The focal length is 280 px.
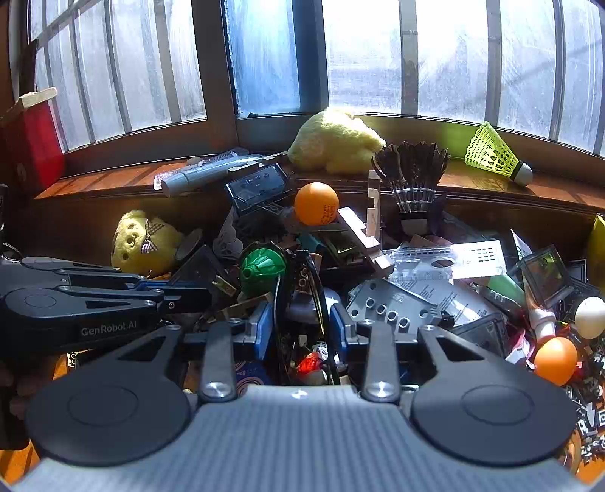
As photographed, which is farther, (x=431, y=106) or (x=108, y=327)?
(x=431, y=106)

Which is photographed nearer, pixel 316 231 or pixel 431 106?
pixel 316 231

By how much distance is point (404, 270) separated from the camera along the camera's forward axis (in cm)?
21.5

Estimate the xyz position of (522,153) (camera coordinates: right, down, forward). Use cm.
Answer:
(30.9, -12.1, 28.7)

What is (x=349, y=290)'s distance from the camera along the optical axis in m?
0.21

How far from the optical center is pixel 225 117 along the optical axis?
34.7 centimetres

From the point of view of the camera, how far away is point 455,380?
0.06 metres

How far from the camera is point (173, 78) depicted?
36.4cm

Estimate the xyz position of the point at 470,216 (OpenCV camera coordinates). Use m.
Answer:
(0.172, -0.025, 0.248)

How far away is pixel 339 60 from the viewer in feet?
0.96

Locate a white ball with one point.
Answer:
[590,315]

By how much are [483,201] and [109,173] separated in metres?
0.55

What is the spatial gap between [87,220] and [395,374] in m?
0.48

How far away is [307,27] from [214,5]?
0.12 metres

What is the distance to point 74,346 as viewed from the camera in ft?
0.30

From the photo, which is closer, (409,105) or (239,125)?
(409,105)

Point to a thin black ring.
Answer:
(318, 287)

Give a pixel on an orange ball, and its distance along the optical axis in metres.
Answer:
(315, 204), 0.243 metres

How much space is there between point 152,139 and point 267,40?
0.26 meters

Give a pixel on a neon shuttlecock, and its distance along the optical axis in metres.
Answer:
(496, 154), 0.251 metres

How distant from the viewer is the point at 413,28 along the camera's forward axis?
0.801 feet
